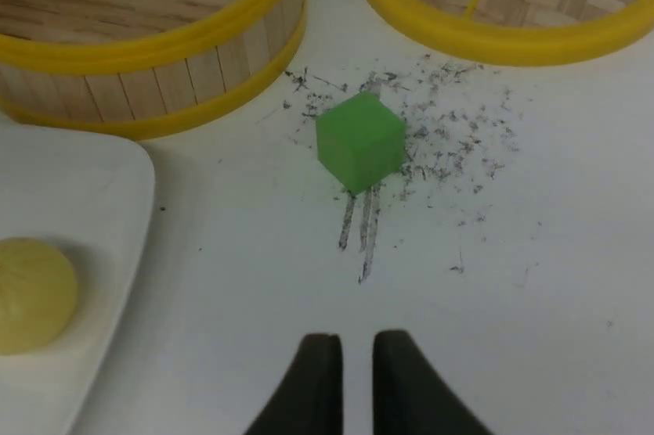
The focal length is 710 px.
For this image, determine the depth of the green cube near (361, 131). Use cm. About 36.3 cm.
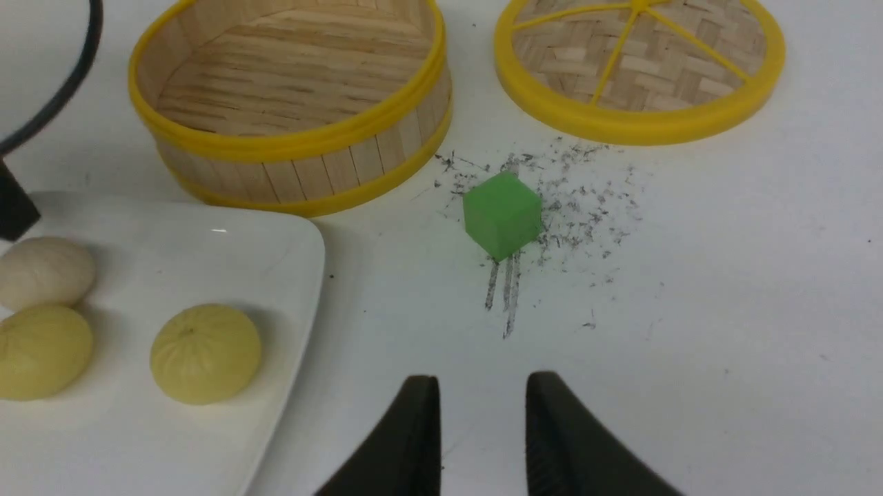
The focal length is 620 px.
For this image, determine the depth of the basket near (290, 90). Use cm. About 46.3 cm.
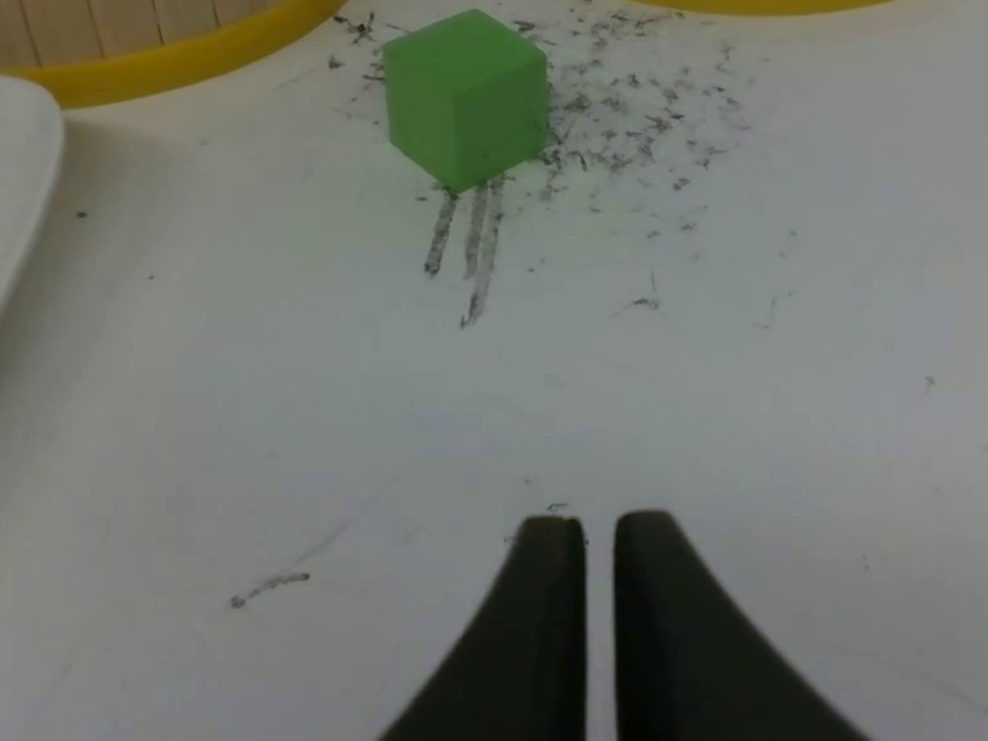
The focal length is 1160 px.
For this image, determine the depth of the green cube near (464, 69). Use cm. About 32.0 cm.
